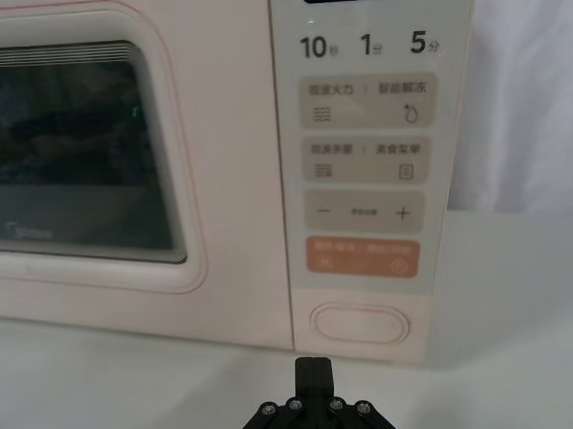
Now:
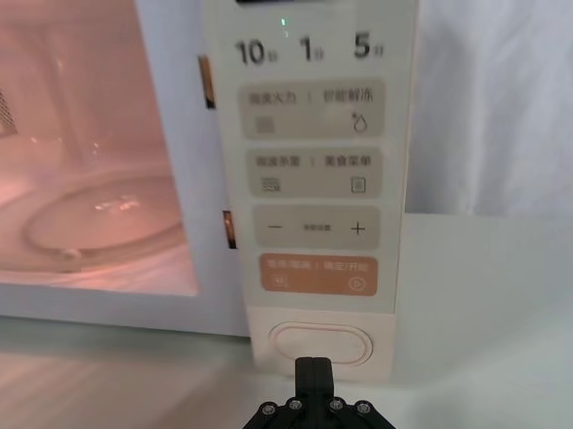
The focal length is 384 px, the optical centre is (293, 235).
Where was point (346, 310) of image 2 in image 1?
[386, 291]
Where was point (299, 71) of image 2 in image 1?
[358, 64]
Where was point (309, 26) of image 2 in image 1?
[370, 23]
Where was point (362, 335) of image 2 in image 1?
[400, 316]
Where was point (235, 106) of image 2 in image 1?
[295, 96]
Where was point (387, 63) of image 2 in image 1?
[440, 58]
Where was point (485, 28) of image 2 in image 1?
[509, 30]
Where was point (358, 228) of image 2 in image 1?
[403, 212]
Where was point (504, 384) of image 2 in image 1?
[531, 369]
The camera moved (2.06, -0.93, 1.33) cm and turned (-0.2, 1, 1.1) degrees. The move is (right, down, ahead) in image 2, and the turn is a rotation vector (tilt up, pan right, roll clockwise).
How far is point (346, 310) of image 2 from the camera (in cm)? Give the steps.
In image 1: (386, 291)
Lens distortion: small
With the camera's turn undone = (386, 291) rotated by (0.2, -1, -1.1) degrees = (380, 288)
Parallax in x = 380 - 346 = 34 px
Pixels from centre = 380 - 293 = 87 px
Depth = (focal length * move right - pixels from centre * move ahead) / parallax = (384 * 2.06 - 87 * 1.33) / 34 = (791.04 - 115.71) / 34 = 675.33 / 34 = 19.9 cm
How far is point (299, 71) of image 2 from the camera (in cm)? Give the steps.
In image 1: (358, 64)
Lens distortion: small
With the camera's turn undone = (358, 64) rotated by (0.2, -1, -1.1) degrees = (348, 62)
Parallax in x = 348 - 299 = 49 px
Pixels from centre = 348 - 293 = 55 px
Depth = (focal length * move right - pixels from centre * move ahead) / parallax = (384 * 2.06 - 55 * 1.33) / 49 = (791.04 - 73.15) / 49 = 717.89 / 49 = 14.7 cm
